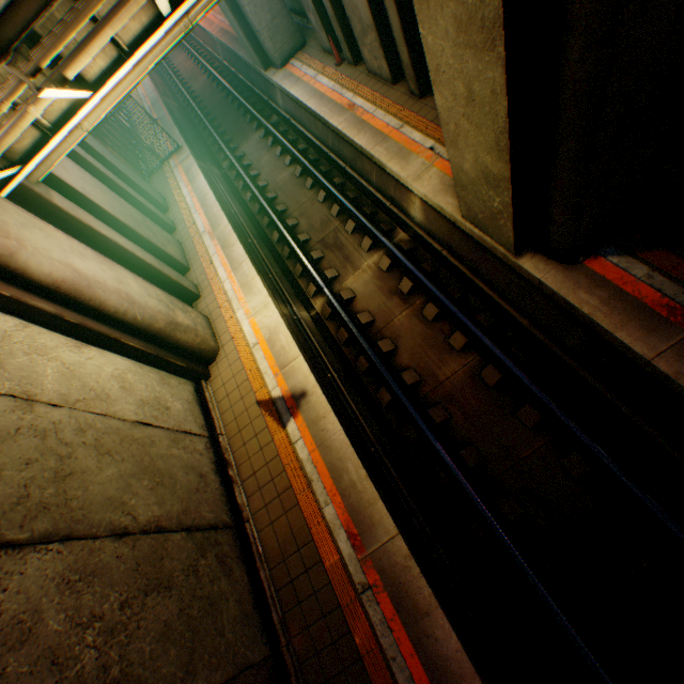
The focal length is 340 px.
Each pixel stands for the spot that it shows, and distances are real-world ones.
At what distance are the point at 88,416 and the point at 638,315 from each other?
8.66m

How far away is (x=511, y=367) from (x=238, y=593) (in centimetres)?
615

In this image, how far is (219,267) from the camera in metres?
10.4

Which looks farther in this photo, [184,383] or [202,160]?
[202,160]

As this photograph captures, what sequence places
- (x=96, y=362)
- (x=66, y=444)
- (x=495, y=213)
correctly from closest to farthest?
1. (x=66, y=444)
2. (x=495, y=213)
3. (x=96, y=362)

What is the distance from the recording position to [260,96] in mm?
16922

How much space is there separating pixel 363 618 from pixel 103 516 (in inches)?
159

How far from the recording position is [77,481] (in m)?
4.64

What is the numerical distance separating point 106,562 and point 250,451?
3.23m

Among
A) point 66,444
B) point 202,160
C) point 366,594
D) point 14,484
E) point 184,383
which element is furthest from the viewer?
point 202,160

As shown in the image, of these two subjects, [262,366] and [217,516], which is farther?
[262,366]

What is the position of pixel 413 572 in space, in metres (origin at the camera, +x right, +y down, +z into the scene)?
(1.08, 3.49, 5.18)

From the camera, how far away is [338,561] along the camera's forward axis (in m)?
5.69

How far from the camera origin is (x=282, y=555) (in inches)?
242

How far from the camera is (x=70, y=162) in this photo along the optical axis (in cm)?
887

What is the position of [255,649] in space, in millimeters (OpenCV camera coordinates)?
(-1301, 4647, 5172)

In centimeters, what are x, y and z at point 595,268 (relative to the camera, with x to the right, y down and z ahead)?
(422, -122, 569)

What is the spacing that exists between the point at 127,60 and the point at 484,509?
9.61 meters

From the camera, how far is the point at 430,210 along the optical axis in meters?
8.38

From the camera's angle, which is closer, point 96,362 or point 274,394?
point 96,362

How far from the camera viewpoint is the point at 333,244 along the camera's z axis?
10.4 meters

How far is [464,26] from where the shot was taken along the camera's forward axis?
12.1 ft

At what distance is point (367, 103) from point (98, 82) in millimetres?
7215
